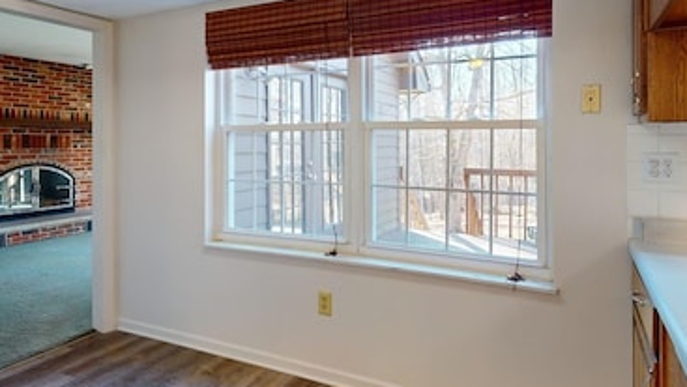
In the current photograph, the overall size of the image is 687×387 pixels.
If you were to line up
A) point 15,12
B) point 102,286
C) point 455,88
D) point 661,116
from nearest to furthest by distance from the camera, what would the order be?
point 661,116 → point 455,88 → point 15,12 → point 102,286

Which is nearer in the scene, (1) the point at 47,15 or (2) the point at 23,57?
(1) the point at 47,15

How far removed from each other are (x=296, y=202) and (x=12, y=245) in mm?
4611

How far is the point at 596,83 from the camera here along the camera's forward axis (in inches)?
66.9

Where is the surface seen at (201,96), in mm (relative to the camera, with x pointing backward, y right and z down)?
(-2710, -817, -579)

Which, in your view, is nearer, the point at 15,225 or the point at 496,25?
the point at 496,25

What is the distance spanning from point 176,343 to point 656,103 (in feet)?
9.06

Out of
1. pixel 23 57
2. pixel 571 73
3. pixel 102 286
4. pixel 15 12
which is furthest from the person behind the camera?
pixel 23 57

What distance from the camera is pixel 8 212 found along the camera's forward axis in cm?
587

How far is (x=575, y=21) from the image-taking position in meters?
1.70

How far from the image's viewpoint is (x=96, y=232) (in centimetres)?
313

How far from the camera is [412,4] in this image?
200cm

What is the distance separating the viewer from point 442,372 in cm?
214

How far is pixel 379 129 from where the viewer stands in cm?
229

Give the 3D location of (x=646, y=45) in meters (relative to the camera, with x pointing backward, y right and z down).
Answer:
(-1.36, 0.96, -0.47)

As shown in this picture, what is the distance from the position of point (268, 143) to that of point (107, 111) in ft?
3.65

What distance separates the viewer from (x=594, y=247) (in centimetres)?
177

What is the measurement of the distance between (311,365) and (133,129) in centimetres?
179

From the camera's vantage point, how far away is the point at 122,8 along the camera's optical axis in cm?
269

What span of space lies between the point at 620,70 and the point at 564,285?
865mm

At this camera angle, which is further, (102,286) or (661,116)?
(102,286)

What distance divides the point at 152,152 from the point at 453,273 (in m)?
1.96

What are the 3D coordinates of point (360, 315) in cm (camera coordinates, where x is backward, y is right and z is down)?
(-233, 9, 57)
